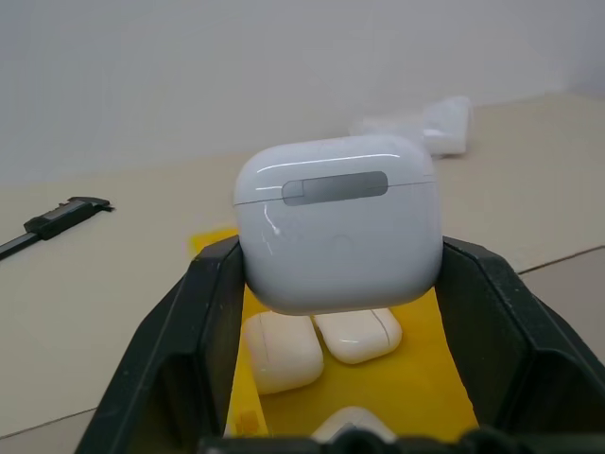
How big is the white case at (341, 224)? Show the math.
True size ≈ 4.8 cm
Edge pixels: (239, 237), (438, 213)
Apparent size = √((438 − 239)² + (237 − 213)²) = 200 px
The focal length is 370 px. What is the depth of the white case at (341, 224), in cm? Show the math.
Depth = focal length × true size / apparent size = 370 × 4.8 / 200 = 8.9 cm
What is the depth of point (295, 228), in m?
0.088
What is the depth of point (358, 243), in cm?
8.8
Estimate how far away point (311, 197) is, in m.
0.087
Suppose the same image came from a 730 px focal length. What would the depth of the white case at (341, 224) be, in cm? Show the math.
Depth = focal length × true size / apparent size = 730 × 4.8 / 200 = 17.5 cm
